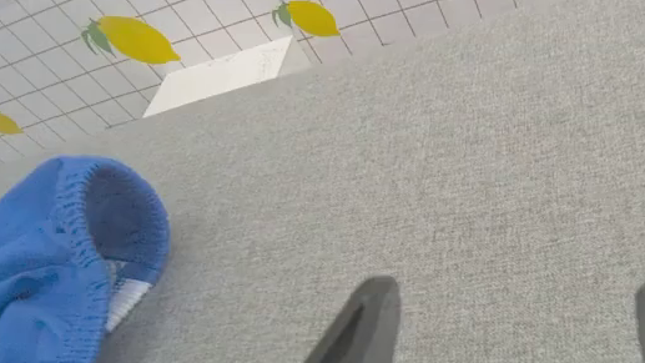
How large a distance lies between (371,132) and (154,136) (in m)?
0.150

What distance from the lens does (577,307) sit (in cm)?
15.6

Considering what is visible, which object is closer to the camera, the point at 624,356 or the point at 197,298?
the point at 624,356

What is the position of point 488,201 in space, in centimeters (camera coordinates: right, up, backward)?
(5.5, -0.6, -20.2)

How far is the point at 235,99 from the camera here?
1.214 ft

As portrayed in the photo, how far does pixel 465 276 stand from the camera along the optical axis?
185 millimetres

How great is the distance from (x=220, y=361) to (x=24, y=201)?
0.338 feet

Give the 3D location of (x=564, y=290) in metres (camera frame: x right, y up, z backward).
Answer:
(0.067, -0.030, -0.162)

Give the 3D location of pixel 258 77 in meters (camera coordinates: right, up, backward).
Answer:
(-0.076, 0.133, -0.873)

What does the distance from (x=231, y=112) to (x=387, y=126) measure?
0.371 ft

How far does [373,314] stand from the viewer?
0.095m

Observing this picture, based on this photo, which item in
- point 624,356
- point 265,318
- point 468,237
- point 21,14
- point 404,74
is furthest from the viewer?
point 21,14

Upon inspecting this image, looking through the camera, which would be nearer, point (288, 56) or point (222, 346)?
point (222, 346)

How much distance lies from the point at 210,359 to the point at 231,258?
4.4cm

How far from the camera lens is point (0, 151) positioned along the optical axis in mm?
1212

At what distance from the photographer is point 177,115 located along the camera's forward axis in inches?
15.14

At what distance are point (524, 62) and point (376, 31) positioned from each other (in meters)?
0.628

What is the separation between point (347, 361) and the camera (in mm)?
87

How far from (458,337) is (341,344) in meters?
0.088

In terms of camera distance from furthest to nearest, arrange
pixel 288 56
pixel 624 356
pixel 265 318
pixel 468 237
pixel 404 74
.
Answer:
pixel 288 56, pixel 404 74, pixel 265 318, pixel 468 237, pixel 624 356

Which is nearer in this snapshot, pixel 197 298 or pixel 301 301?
pixel 301 301

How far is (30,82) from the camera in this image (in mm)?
1079

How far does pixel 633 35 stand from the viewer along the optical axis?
23.4 centimetres
